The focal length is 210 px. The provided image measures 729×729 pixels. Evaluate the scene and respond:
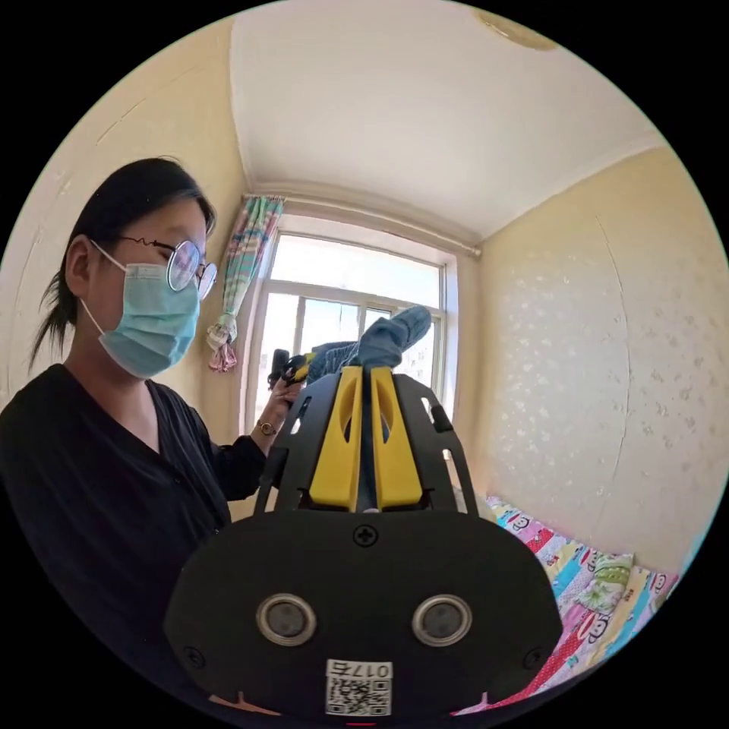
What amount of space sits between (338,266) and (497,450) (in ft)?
7.912

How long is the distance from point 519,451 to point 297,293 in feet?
8.112

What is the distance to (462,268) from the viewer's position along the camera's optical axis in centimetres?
208.5

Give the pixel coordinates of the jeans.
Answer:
[387,342]

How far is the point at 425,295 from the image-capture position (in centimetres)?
227.9

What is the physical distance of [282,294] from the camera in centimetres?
183.7

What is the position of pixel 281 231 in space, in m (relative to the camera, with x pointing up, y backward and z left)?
(1.415, -1.791, 0.812)

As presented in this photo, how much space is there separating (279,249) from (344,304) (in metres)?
0.892

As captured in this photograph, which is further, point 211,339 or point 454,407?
point 454,407

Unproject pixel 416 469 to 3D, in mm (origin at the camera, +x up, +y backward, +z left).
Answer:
(-34, -68, -19)

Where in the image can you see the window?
[333,303]

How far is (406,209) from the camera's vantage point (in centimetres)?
178.4

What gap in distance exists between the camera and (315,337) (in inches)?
76.01

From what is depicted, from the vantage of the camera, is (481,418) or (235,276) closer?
(235,276)

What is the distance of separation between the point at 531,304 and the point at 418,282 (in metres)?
1.237

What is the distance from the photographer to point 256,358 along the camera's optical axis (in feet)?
5.618

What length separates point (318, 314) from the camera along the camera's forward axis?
1.957 m

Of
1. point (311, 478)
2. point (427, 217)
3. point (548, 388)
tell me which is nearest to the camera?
point (311, 478)

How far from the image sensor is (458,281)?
2066mm
